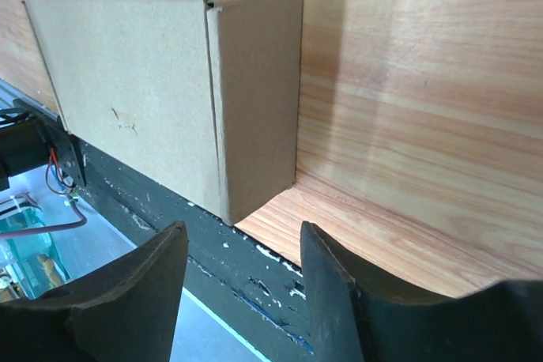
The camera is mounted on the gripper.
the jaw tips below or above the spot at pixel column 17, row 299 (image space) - above
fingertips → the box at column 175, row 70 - 7.0 centimetres
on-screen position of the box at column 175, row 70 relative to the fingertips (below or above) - above
